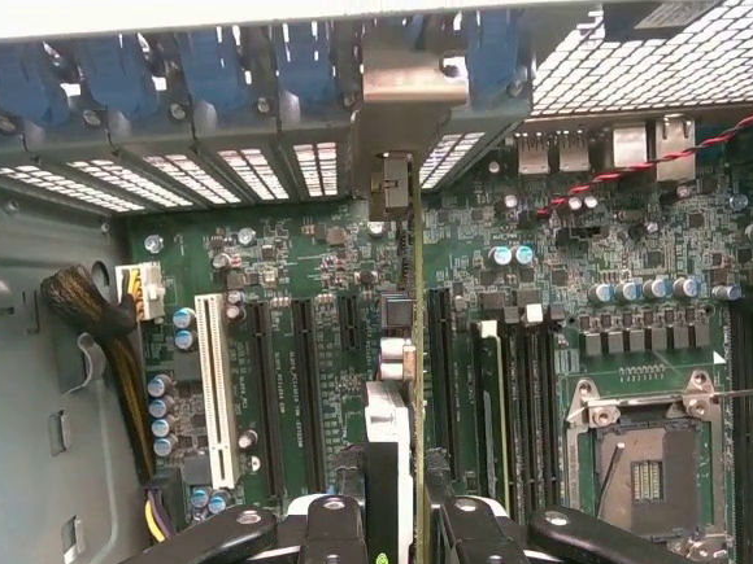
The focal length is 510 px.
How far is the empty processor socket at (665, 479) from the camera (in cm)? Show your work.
Actual size ~ 4.3 cm
Edges: (610, 479), (697, 479)
Apparent size = 697 - 610 = 87 px
Depth = focal length * actual size / apparent size = 510 * 4.3 / 87 = 25.2 cm
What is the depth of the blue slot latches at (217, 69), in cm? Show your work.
Actual size ~ 1.2 cm
Edges: (185, 78), (240, 64)
Apparent size = sqrt((240 - 185)**2 + (78 - 64)**2) = 57 px
Depth = focal length * actual size / apparent size = 510 * 1.2 / 57 = 10.7 cm
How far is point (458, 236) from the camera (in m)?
0.234
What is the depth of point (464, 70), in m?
0.110
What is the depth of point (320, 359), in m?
0.235
